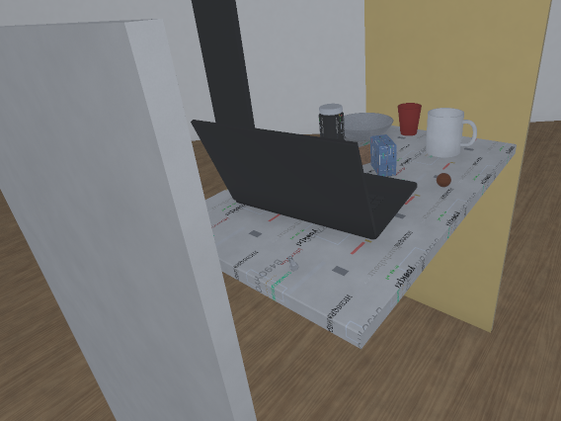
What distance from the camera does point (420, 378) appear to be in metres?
1.263

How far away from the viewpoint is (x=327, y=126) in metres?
0.933

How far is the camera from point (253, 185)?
0.767 meters

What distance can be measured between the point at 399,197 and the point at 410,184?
0.065 m

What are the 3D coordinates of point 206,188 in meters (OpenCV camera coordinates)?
(-0.510, -0.164, 2.732)

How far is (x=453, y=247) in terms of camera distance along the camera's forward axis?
1.313 m

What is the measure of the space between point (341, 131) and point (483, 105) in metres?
0.451

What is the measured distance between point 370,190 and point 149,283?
0.584 metres

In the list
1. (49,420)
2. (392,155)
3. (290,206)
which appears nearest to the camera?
(290,206)

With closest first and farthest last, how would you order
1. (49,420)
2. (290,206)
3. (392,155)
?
(290,206), (392,155), (49,420)

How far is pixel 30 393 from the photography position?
145.5 centimetres

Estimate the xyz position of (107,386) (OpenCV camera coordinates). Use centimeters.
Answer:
(-32.0, 32.5, 77.2)

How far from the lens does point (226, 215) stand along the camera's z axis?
2.687ft

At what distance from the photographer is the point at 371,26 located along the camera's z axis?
1.157 meters

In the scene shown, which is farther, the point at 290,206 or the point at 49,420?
the point at 49,420

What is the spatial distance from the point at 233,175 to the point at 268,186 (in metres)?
0.086

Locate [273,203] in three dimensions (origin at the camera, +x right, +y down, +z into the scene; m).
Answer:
(-0.014, -0.017, 0.777)

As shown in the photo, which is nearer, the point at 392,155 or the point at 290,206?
the point at 290,206

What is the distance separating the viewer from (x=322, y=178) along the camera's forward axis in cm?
62.5

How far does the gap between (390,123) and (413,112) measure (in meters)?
0.077

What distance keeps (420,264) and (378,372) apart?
83.7 cm

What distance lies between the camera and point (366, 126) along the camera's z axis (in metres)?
1.183
